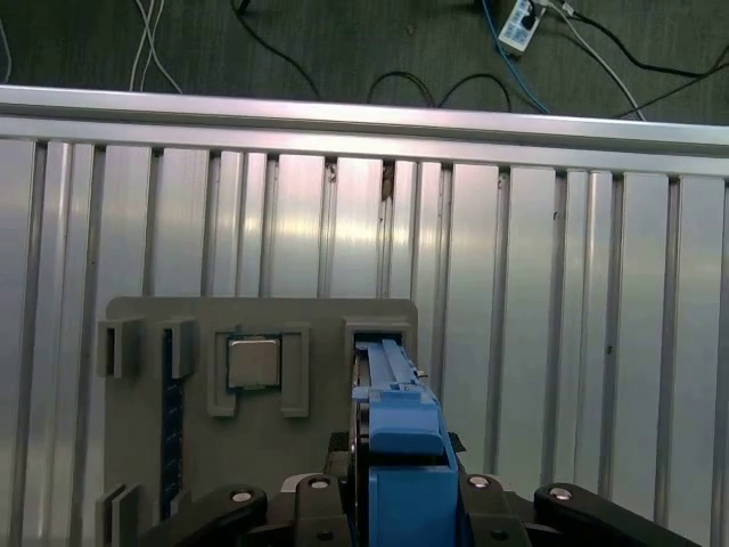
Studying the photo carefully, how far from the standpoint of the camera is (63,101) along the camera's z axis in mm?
309

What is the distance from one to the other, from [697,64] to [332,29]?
3.173ft

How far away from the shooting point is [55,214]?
12.16 inches

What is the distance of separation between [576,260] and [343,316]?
0.545 ft

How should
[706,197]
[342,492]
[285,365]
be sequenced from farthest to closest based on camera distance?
[706,197] > [285,365] > [342,492]

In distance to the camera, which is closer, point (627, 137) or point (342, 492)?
point (342, 492)

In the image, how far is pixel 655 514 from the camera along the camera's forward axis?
0.309m

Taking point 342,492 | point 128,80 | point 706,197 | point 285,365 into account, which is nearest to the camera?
point 342,492

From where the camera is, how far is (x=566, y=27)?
3.827ft

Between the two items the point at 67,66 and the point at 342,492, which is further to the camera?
the point at 67,66

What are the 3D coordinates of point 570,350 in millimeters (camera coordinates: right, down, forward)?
(143, 49, 310)

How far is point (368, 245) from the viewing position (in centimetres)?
31.1

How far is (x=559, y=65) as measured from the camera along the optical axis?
1.166m

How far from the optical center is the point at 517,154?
0.312 m

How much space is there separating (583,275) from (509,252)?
0.179ft

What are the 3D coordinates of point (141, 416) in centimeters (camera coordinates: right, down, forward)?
(-14.6, 9.1, 29.7)

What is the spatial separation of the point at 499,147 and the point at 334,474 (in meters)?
0.259

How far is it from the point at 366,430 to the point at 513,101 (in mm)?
1217

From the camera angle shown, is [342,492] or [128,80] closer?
[342,492]

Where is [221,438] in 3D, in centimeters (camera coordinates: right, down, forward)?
(-9.3, 10.5, 29.8)

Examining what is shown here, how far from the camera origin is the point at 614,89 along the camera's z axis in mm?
1171

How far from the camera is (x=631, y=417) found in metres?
0.309

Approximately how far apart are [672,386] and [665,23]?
4.231 ft
